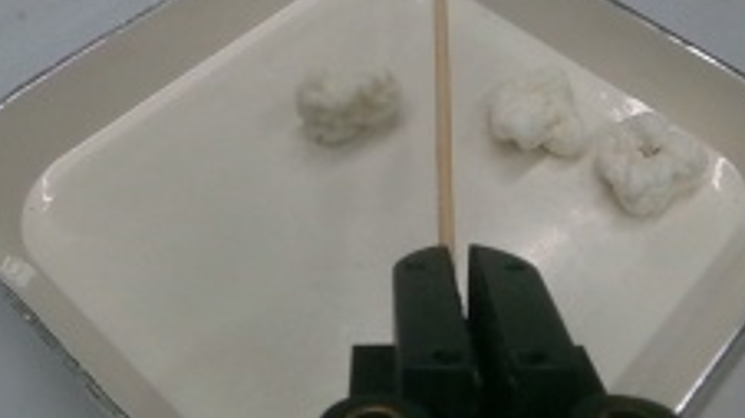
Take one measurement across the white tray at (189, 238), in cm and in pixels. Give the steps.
True size ≈ 15.2 cm
Opposite edges: (102, 396), (691, 46)
Size in the image = √((691 − 102)² + (396 − 46)²) = 685 px
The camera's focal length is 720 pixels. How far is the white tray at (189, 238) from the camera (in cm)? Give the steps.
Depth = focal length × true size ÷ size in the image = 720 × 15.2 ÷ 685 = 16.0 cm
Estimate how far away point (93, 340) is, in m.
0.143
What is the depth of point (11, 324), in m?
0.150
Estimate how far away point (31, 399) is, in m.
0.142
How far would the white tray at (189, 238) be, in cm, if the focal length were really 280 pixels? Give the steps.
Depth = focal length × true size ÷ size in the image = 280 × 15.2 ÷ 685 = 6.2 cm
